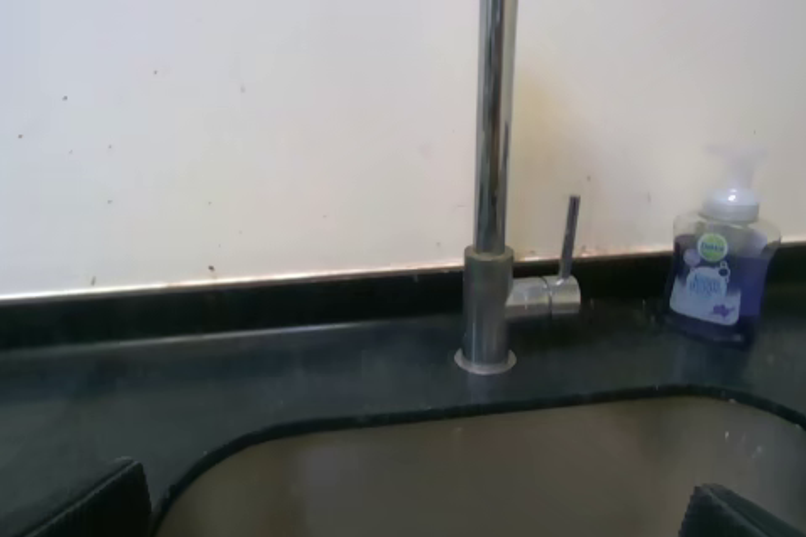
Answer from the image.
Identify whether the soap bottle @ [715, 271] is left or right of the gripper in the image.
Answer:
right
Identify whether the faucet @ [493, 187] is left or right of the gripper in the image.
Answer:
right
Would a 60 centimeters advance of the TCP along its approach vector fall short of the faucet @ [493, 187]? Yes or no?
Answer:
no
